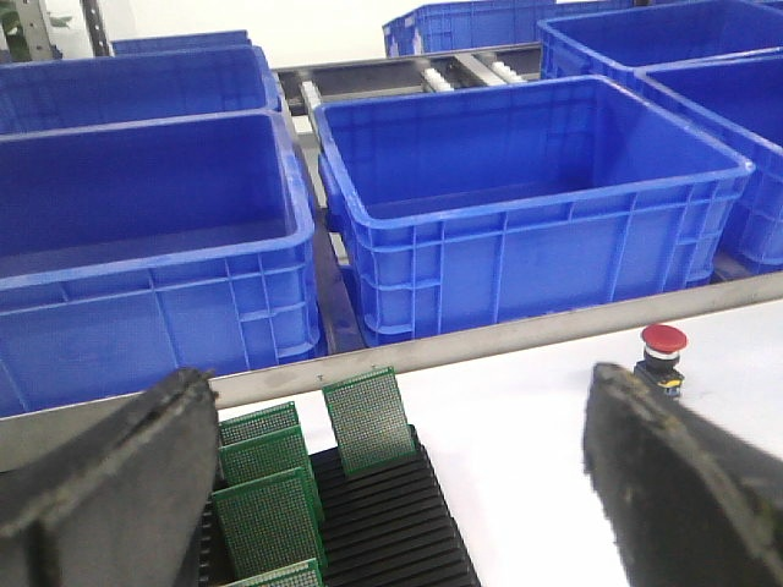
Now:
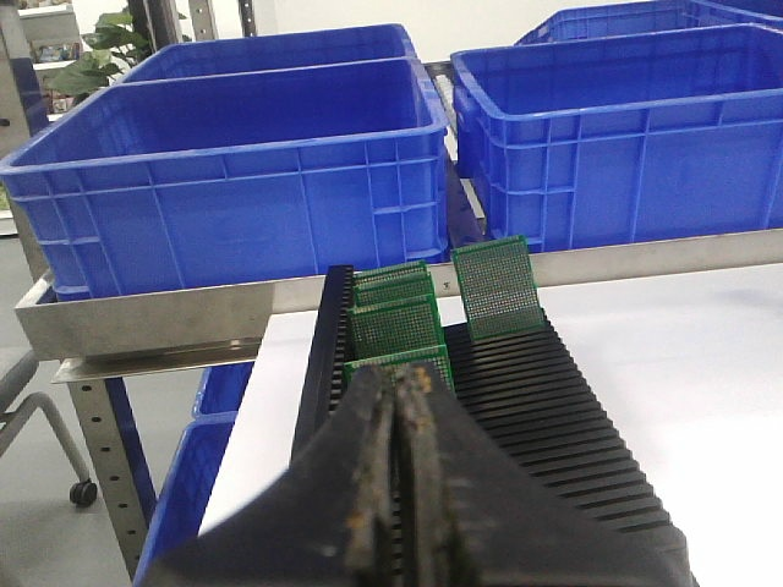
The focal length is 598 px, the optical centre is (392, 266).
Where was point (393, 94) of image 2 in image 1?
[255, 148]
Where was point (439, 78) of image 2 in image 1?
[307, 88]
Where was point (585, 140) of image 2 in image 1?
[448, 240]
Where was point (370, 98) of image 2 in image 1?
[230, 152]
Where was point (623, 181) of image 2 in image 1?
[485, 271]
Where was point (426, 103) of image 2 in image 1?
[290, 196]
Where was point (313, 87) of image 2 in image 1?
[166, 143]
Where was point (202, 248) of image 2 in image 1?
[45, 369]
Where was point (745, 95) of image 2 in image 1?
[591, 194]
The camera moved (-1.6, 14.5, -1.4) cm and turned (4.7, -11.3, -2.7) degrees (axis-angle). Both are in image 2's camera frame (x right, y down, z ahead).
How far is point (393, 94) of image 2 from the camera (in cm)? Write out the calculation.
Match in image 1: (255, 148)
Lens distortion: small
Corrected for the turn = (255, 148) rotated by (-4.7, 11.3, 2.7) degrees = (381, 197)
Parallax in y = 197 - 94 = 103 px
Pixels from centre = 197 - 266 = -69 px
Depth = (focal length * move down - pixels from centre * move ahead) / parallax = (598 * 14.5 - (-69) * (-1.4)) / 103 = (8671 - 96.6) / 103 = 8574.4 / 103 = 83.2 cm
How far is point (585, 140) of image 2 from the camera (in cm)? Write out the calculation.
Match in image 1: (448, 240)
Lens distortion: small
Corrected for the turn = (448, 240) rotated by (-4.7, 11.3, 2.7) degrees = (571, 295)
Parallax in y = 295 - 140 = 155 px
Pixels from centre = 295 - 266 = 29 px
Depth = (focal length * move down - pixels from centre * move ahead) / parallax = (598 * 14.5 - 29 * (-1.4)) / 155 = (8671 - (-40.6)) / 155 = 8711.6 / 155 = 56.2 cm
